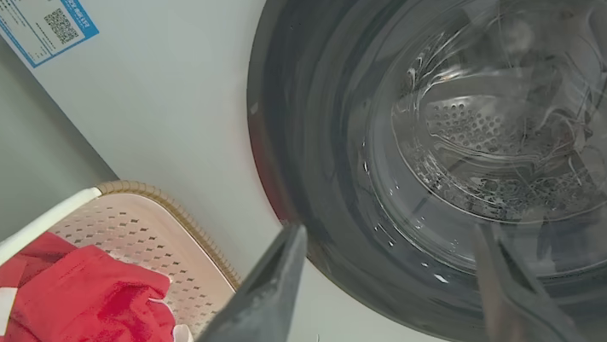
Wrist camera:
**Question:** Tell me how far it is between pixel (85, 330) and the basket at pixel (123, 222). Answer in cm. Leave out the unit.
**Answer:** 10.7

**Question:** Find the depth of the basket at pixel (123, 222). Answer in cm. Leave out the unit.
**Answer:** 43.9

**Question:** Looking at this photo, would you say pixel (311, 277) is nearer to the camera than pixel (451, 15)? True or false?
**Answer:** False

**Question:** Depth check: is pixel (2, 298) in front of pixel (596, 100) from the camera's point of view? True or false?
**Answer:** False

**Question:** Where along the depth axis is pixel (123, 336), counting from the camera? Answer in cm. Leave out the unit.
**Answer:** 44.1

**Question:** Depth of pixel (85, 330) from the viewer? Answer in cm. Leave out the unit.
**Answer:** 41.8

**Question:** need distance pixel (70, 74) to pixel (596, 100)
Answer in cm. Leave out the unit.
**Answer:** 49.5

**Question:** What's the z-distance of pixel (70, 74) from the camera? Answer in cm. Leave out the unit.
**Answer:** 46.6

